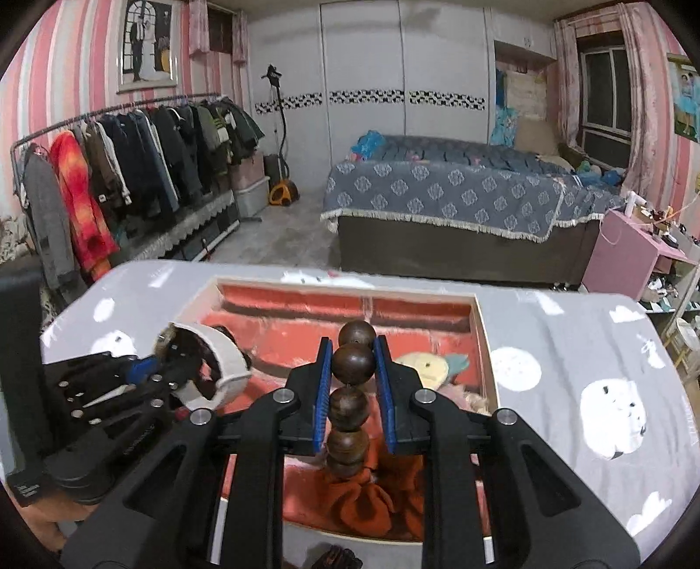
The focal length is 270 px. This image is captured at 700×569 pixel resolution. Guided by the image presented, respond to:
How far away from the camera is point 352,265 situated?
153.6 centimetres

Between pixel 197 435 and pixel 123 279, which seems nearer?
pixel 197 435

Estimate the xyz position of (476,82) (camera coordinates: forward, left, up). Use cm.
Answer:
(223.0, -145.3, 225.1)

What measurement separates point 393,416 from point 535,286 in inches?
69.17

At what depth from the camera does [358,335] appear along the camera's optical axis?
0.419ft

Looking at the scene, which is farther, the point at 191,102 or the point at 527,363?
the point at 191,102

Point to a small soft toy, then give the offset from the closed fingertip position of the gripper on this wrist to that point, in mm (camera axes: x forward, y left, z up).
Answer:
(431,366), offset (53, -58, -27)

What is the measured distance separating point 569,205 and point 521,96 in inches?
91.05

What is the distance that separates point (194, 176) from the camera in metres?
1.503

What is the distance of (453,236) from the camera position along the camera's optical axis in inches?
51.99

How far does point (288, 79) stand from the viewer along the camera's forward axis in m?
2.568

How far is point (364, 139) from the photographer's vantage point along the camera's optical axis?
2.446m

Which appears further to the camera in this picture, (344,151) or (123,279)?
(344,151)

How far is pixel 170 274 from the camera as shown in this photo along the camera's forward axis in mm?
405

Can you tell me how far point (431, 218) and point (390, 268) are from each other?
0.373 meters

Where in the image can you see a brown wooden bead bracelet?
(352,396)

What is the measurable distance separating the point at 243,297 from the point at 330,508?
27.7 cm

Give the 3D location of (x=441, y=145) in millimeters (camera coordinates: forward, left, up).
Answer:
(2553, -992, 1438)

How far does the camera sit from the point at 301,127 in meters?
2.909

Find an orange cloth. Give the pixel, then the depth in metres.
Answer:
(372, 504), 0.113 metres
